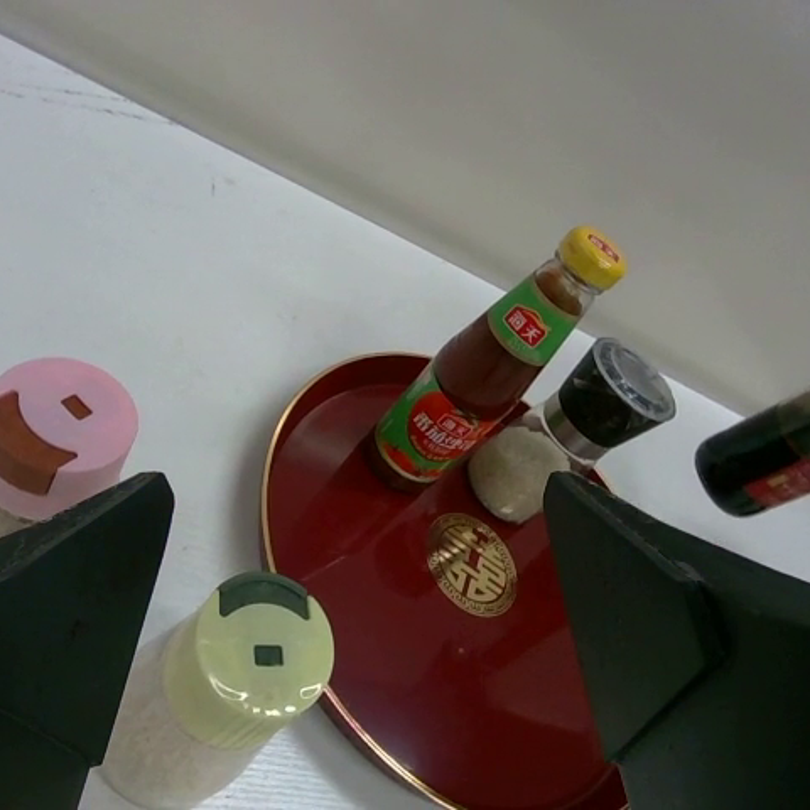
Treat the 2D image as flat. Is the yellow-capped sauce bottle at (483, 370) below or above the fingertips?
above
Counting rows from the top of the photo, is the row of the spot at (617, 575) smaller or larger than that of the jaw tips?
larger
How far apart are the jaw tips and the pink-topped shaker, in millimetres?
117
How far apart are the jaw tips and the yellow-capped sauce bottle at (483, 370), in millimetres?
209
